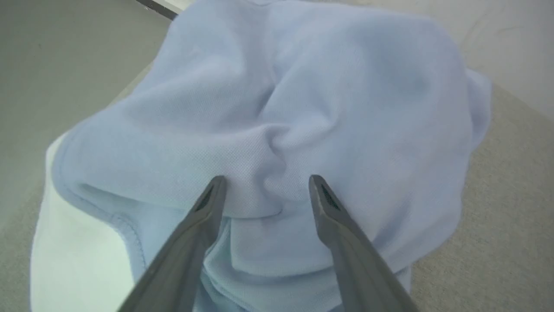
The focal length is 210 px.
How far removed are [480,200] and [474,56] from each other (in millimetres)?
278

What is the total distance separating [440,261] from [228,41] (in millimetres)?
220

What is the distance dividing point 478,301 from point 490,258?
0.035 m

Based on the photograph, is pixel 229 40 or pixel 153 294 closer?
pixel 153 294

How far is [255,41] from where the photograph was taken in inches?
5.99

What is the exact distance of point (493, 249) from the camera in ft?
0.523

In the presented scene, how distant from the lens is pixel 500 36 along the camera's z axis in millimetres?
278

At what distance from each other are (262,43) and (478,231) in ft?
0.735

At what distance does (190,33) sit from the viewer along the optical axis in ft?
0.487

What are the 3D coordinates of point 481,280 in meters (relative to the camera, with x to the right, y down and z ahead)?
(0.155, 0.095, 0.150)

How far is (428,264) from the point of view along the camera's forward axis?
0.151 meters

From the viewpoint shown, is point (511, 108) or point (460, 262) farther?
point (511, 108)

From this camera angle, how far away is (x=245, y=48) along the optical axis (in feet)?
0.479

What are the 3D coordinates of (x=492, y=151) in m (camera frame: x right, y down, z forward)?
(0.214, -0.001, 0.199)

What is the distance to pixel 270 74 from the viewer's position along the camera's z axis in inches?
5.71

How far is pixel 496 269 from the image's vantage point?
0.154 m

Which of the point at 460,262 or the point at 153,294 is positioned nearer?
the point at 153,294
